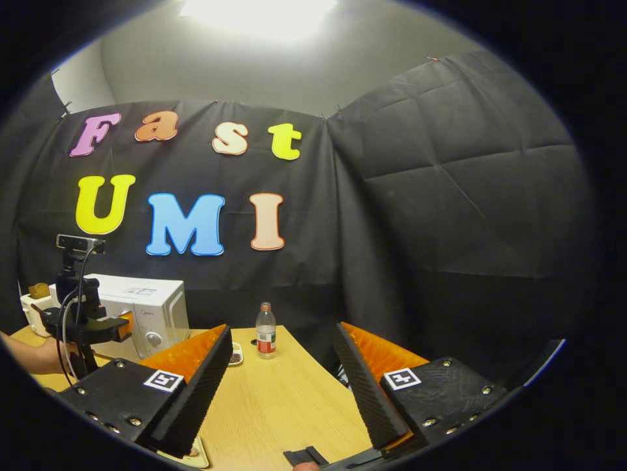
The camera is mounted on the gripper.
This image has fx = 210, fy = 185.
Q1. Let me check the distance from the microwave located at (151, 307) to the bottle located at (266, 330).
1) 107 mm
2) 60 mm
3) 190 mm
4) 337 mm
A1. 4

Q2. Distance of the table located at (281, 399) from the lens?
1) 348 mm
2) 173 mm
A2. 1

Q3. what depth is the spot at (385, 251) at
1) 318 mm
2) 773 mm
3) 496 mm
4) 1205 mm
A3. 2

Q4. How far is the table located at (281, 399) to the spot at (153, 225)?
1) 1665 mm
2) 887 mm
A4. 2

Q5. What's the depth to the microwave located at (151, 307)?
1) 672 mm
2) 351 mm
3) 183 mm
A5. 2

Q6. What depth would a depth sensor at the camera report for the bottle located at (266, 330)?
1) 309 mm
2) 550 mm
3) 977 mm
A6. 2

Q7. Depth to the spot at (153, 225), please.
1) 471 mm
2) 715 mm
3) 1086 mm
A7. 2

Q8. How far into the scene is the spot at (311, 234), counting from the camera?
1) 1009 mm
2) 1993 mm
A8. 1

